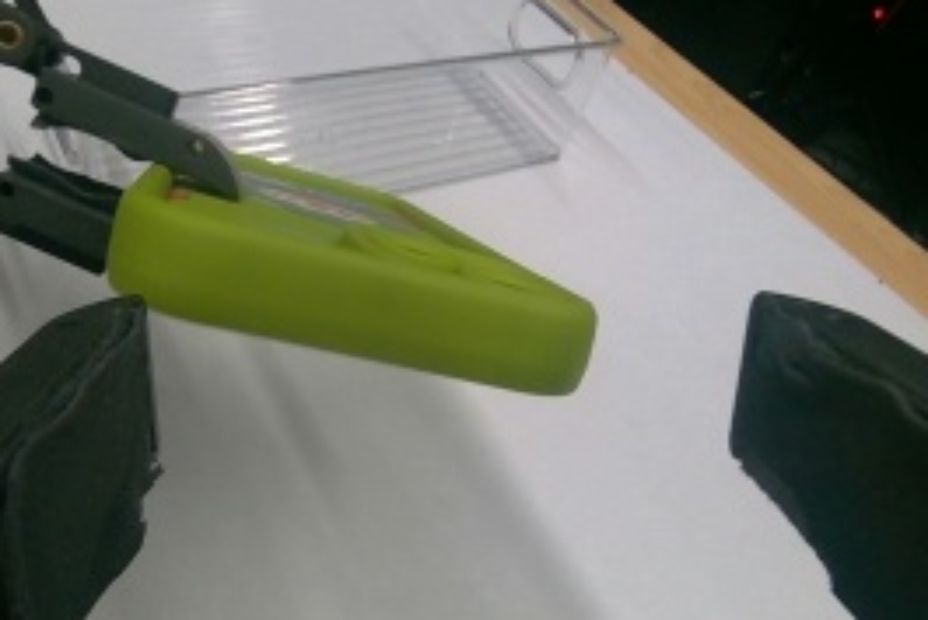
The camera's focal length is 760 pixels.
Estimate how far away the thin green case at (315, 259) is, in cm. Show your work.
True span ≈ 6.9 cm
Edges: (116, 216), (592, 319)
Span in the image = √((592 − 116)² + (319 − 216)²) = 487 px
Depth = focal length × true span ÷ span in the image = 760 × 6.9 ÷ 487 = 10.8 cm
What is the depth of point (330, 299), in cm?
10.3
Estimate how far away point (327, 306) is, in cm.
10.3
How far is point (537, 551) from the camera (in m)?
0.256
